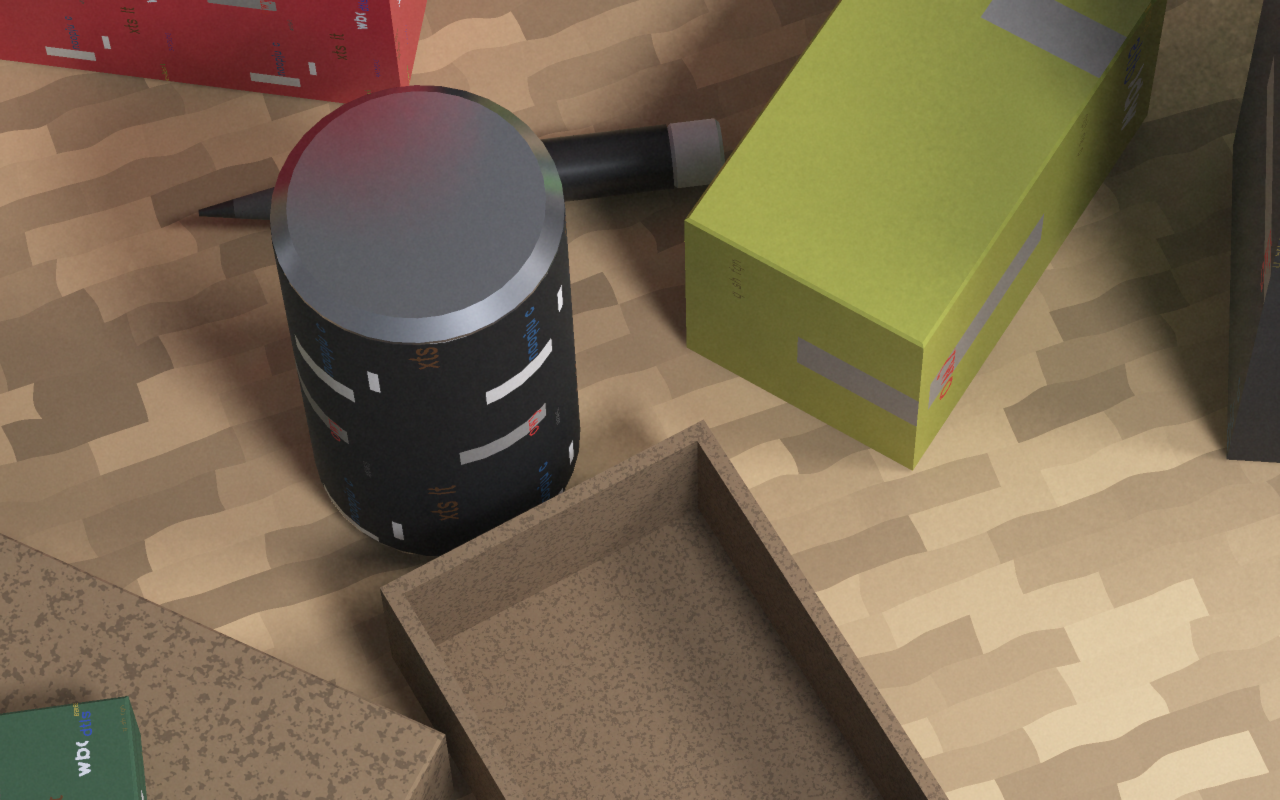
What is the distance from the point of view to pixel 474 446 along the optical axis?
99.8cm

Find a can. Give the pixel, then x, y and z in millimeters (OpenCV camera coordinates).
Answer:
(429,314), at (-46, -19, 946)

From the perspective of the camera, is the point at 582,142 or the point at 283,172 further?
the point at 582,142

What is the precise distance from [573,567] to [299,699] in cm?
8.4

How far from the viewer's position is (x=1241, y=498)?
1057 mm

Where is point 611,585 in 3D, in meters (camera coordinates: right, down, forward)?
(-0.007, 0.045, 1.046)

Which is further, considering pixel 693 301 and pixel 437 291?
pixel 693 301

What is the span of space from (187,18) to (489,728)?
199mm

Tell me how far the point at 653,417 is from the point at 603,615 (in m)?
0.056

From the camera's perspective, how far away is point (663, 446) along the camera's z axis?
1.021 m

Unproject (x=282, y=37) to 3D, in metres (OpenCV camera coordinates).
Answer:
(-0.090, -0.092, 1.086)

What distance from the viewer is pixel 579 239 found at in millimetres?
1093

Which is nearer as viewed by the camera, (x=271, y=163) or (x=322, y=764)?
(x=322, y=764)

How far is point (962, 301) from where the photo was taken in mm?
1015

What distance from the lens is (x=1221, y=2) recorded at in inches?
44.14

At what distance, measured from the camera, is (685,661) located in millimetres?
1037

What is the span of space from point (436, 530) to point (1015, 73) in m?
0.177

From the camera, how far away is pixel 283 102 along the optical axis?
1.113m
